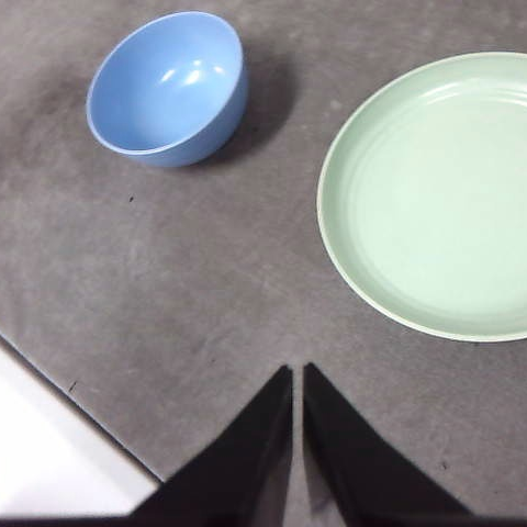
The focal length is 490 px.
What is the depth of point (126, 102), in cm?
42.3
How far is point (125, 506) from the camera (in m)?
0.326
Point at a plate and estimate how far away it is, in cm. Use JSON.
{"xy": [478, 205], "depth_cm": 32.5}
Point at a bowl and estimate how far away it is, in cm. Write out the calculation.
Location: (168, 93)
Endpoints: (89, 89), (247, 89)
Size in the image = 247 - 89 = 158 px
Actual size ≈ 13.1 cm
Depth = focal length * actual size / size in the image = 490 * 13.1 / 158 = 40.6 cm
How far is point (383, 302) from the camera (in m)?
0.311
